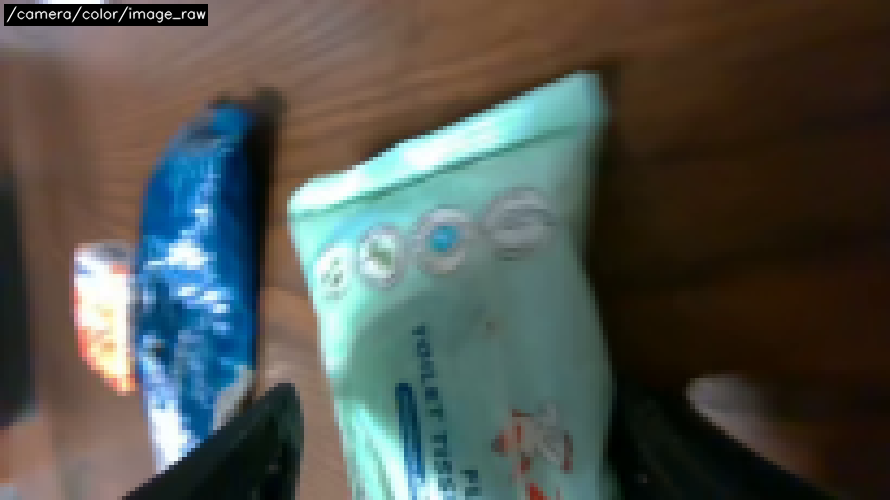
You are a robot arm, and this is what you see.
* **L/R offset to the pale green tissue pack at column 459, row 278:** Right by 0.4 cm
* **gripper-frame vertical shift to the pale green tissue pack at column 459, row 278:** Up by 3.0 cm
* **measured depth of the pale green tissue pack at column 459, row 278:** 8.5 cm
